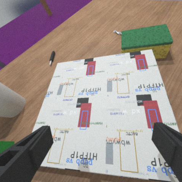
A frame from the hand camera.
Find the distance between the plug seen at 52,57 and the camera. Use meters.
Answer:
0.299 meters
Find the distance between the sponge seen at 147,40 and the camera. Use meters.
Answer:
0.174 meters
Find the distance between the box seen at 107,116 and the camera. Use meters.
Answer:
0.135 meters
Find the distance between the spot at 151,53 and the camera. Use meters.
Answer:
0.165 meters
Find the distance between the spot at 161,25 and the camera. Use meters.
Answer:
0.183 meters
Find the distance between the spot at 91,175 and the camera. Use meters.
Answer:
0.134 meters
